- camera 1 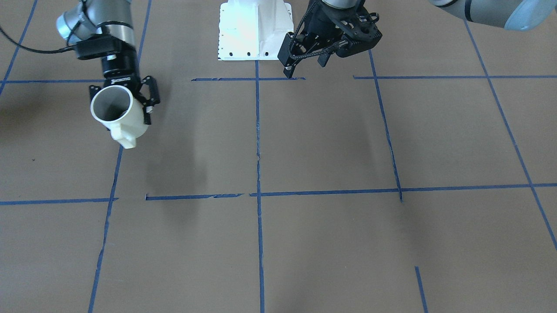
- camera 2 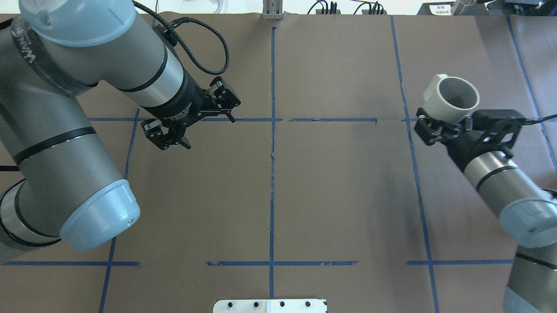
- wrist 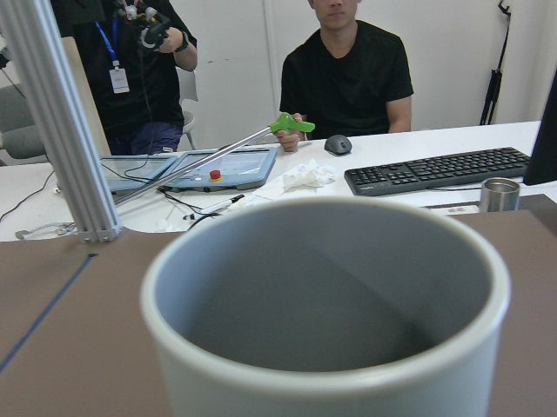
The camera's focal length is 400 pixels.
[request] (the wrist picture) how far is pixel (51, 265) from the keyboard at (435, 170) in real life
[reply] They're about 81.9 cm apart.
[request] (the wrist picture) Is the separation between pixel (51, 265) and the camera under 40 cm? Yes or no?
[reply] no
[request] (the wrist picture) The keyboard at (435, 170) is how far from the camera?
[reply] 95.7 cm, roughly.
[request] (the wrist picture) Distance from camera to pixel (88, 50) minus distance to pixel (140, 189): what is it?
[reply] By about 48.5 cm.
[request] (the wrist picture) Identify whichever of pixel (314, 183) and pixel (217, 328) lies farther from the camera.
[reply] The more distant is pixel (314, 183).
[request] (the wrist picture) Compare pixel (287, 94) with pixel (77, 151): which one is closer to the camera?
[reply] That would be pixel (77, 151).
